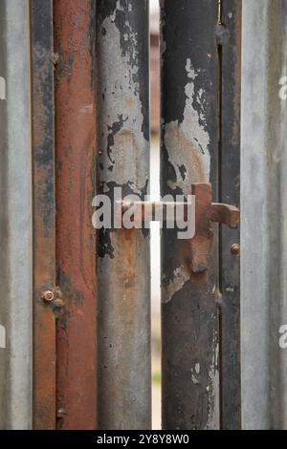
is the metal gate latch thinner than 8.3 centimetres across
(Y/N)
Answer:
N.
